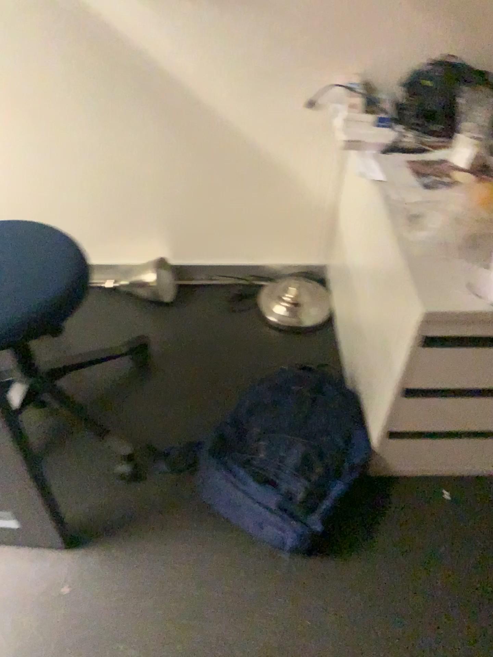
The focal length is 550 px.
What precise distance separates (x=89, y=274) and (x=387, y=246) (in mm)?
1130

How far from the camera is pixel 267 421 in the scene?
140cm

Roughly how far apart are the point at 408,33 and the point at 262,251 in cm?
79

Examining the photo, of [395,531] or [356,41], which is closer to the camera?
[395,531]

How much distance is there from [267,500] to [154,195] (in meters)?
1.02

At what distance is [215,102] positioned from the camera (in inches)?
60.6

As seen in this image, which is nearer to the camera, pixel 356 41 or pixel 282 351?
pixel 356 41

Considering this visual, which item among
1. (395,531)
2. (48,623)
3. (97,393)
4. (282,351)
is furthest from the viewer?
(282,351)

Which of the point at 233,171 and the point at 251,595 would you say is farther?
the point at 233,171

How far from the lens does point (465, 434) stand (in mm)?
1287

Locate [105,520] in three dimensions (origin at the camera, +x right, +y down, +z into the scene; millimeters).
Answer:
(-341, 486, 1337)

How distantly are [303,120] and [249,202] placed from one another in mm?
315

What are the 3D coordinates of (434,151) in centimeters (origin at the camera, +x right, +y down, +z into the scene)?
(48, -43, 138)

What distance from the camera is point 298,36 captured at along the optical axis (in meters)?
1.42

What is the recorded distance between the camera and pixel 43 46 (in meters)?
1.44

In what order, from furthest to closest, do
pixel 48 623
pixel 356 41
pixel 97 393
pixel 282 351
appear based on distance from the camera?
pixel 282 351, pixel 97 393, pixel 356 41, pixel 48 623

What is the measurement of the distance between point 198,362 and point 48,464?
520 millimetres

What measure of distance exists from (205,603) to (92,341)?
0.88m

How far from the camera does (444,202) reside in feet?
3.90

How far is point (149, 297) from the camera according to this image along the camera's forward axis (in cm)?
190

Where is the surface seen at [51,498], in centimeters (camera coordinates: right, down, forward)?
(-45, 41, 126)

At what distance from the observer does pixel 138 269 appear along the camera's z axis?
1.92 meters

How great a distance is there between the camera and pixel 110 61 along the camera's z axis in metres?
1.46
